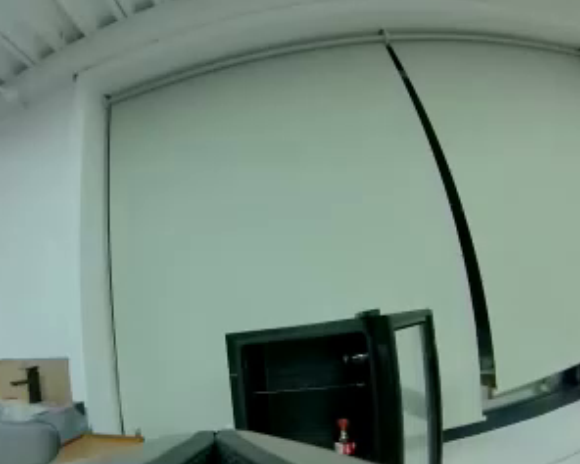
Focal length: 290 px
### Could you estimate how far pixel [18, 282] is from the camera?
Approx. 1.14m

### Please tell me the depth of pixel [28, 245] as seen from the camera.
Approx. 1.21m

### Tell me whether pixel [91, 306] is closer to the camera than pixel [118, 143]. (Y/N)
Y

### Say the depth of pixel [261, 85].
Approx. 1.69m

